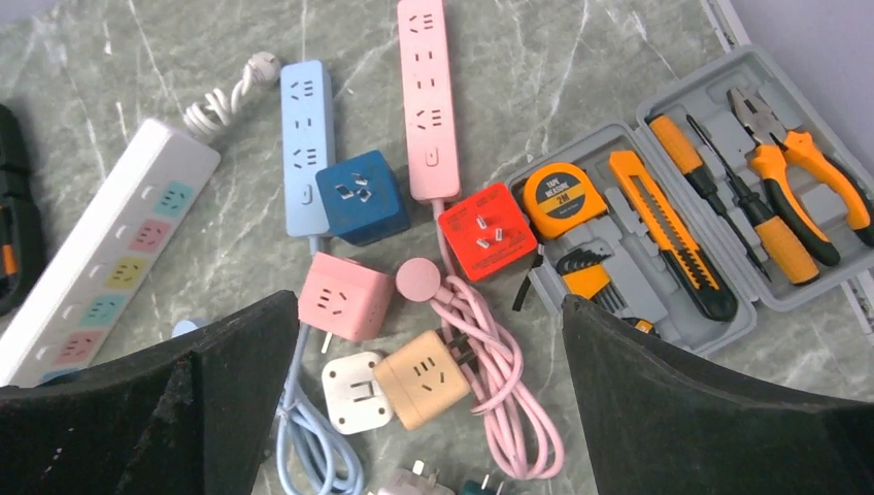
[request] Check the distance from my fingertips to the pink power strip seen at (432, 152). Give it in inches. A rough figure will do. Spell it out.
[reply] Eleven inches.
